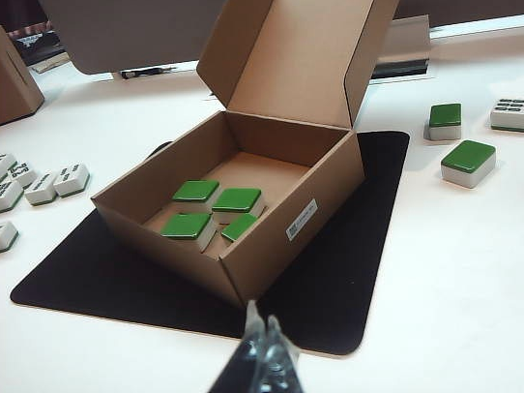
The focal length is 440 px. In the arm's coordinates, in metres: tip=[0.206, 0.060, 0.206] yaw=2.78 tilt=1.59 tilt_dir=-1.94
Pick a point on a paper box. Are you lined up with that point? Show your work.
Paper box: pixel (281, 262)
Going straight down, the gripper lands: below the picture
Offset right in the picture ≈ -0.059 m
Offset up in the picture ≈ 0.215 m
Picture right, in the arm's axes = (cos(yaw), sin(yaw)) = (cos(2.78), sin(2.78)) = (-0.935, 0.354)
Picture up, in the arm's axes = (-sin(yaw), cos(yaw)) = (-0.354, -0.935)
Move = offset right · picture right + offset up · picture up = -0.059 · (-0.935, 0.354) + 0.215 · (-0.354, -0.935) = (-0.021, -0.222) m
Target = tip + move = (0.206, 0.060) + (-0.021, -0.222) = (0.185, -0.162) m
Length of the move = √((-0.021)² + (-0.222)²) = 0.223 m
Lined up (within 0.02 m)? 0.223 ≥ 0.02, so no
